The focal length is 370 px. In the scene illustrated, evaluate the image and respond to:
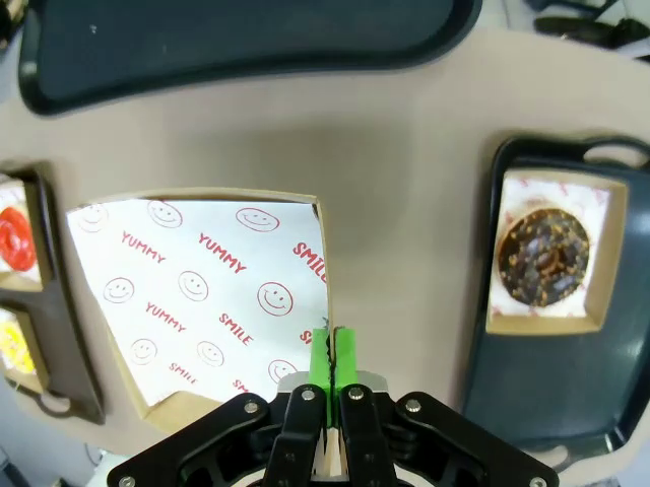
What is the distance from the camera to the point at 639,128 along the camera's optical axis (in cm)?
25.1

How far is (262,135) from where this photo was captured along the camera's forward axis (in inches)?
12.34

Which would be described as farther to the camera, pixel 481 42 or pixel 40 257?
pixel 40 257

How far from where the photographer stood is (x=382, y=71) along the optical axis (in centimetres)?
28.1

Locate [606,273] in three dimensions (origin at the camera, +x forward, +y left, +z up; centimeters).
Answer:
(28.6, -26.7, -2.1)

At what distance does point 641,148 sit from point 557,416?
1.062 feet

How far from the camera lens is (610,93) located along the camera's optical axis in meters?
0.248

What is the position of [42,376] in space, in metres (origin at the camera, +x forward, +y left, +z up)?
(0.450, 0.474, -0.206)

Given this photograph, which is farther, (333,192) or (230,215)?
(333,192)

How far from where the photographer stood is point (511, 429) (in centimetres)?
37.6

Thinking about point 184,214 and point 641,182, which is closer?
point 184,214

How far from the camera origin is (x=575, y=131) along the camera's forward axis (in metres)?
0.266

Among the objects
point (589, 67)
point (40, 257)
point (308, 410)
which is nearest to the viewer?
point (308, 410)

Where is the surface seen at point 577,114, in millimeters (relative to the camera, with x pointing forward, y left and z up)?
(261, -221, 123)

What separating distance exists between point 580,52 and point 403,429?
34.2 cm

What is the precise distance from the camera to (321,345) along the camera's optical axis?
4.93 inches

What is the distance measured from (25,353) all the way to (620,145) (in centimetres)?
81.3

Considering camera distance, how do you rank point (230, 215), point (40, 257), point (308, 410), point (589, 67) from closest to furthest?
point (308, 410), point (230, 215), point (589, 67), point (40, 257)

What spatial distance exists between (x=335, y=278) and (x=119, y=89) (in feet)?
0.983

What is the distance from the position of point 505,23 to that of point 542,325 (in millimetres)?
278

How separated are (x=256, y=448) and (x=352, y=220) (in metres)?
0.250

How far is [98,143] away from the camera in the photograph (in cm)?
34.0

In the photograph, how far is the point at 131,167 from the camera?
13.49 inches
